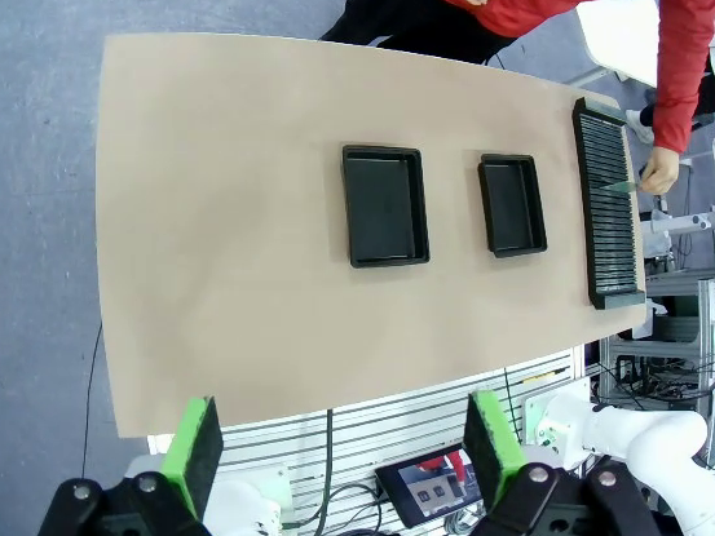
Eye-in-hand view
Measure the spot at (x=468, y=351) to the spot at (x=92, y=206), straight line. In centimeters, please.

approximately 121.5 centimetres

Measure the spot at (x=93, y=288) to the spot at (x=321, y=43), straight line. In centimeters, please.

approximately 107.6 centimetres

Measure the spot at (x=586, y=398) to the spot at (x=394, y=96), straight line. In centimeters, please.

approximately 91.8 centimetres

